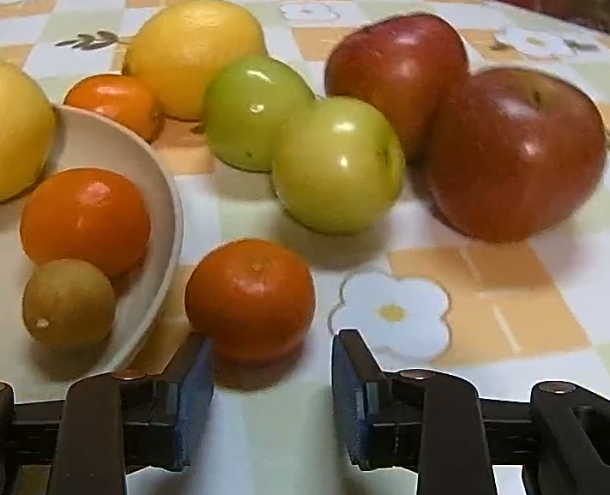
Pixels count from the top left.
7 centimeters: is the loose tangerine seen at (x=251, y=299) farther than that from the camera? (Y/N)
Y
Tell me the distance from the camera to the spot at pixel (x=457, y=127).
Around 21.0 centimeters.
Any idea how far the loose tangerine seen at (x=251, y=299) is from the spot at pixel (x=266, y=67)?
Somewhere around 12.5 centimeters.
